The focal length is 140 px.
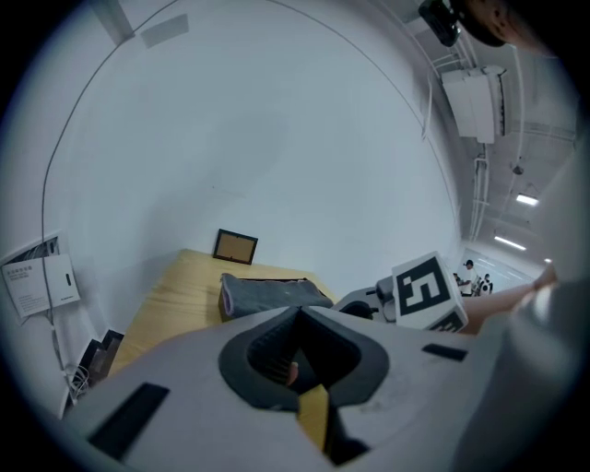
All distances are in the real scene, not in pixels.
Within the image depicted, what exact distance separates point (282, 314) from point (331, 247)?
25.28 inches

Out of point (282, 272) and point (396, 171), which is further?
point (396, 171)

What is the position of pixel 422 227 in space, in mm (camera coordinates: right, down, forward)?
(1329, -94, 1178)

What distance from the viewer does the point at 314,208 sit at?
0.605 meters

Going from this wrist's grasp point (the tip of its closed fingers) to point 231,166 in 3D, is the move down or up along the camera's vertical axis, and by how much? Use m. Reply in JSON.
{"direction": "up", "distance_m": 0.297}

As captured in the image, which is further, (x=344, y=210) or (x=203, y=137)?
(x=344, y=210)

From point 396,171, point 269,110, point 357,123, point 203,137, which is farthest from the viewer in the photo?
point 396,171

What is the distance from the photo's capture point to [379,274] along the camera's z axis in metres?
1.007

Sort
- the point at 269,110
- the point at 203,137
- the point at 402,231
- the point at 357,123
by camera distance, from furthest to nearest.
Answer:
the point at 402,231 → the point at 357,123 → the point at 269,110 → the point at 203,137

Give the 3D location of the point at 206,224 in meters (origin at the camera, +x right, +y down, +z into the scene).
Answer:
(-0.324, -0.042, 0.448)

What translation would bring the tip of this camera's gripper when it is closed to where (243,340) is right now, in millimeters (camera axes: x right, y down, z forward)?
(-35, 0, -51)

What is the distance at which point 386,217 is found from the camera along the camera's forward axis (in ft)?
2.752

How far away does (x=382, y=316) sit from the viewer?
15.2 cm

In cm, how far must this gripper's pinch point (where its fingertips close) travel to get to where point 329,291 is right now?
52.5

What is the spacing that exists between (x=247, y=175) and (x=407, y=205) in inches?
44.97

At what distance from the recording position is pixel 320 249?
0.680 m

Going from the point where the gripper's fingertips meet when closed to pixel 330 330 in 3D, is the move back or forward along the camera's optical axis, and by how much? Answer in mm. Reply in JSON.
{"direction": "back", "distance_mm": 39}

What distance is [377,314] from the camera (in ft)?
0.517

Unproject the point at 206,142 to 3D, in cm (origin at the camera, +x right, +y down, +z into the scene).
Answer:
(-30.8, -31.8, 36.8)

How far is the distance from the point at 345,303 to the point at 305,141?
1.896 ft

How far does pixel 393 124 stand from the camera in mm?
651

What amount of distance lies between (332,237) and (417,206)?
98.7 centimetres

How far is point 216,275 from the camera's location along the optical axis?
0.383 meters

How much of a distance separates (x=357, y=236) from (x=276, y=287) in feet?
2.005

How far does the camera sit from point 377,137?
2.069ft

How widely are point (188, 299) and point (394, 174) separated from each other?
3.801 feet

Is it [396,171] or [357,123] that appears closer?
[357,123]
